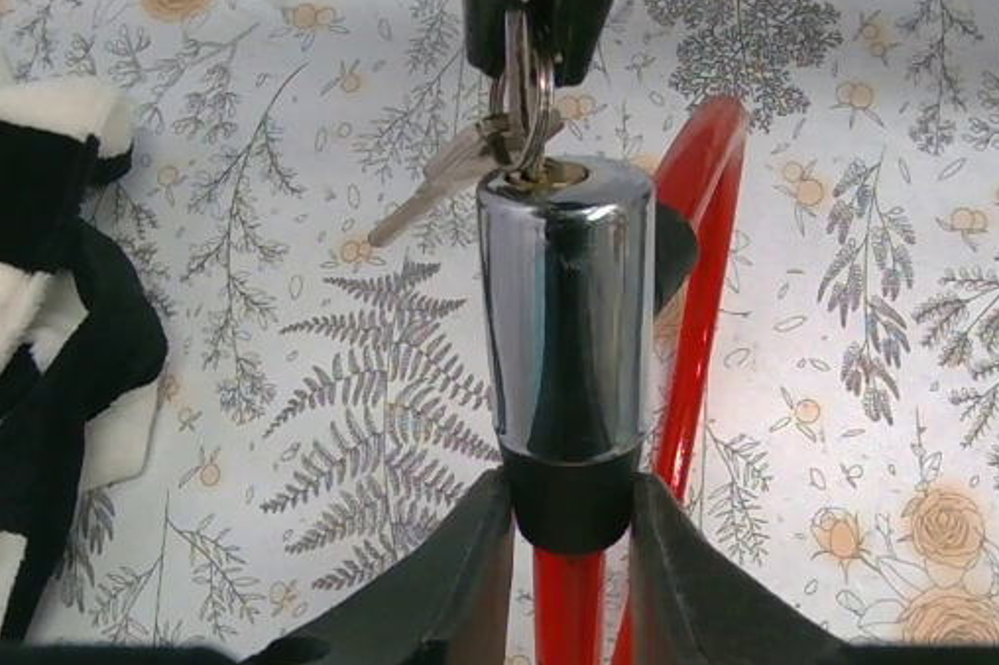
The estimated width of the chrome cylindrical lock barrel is 2.2 centimeters.
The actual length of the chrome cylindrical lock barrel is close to 6.0 centimeters.
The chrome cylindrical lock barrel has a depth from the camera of 10.7 centimeters.
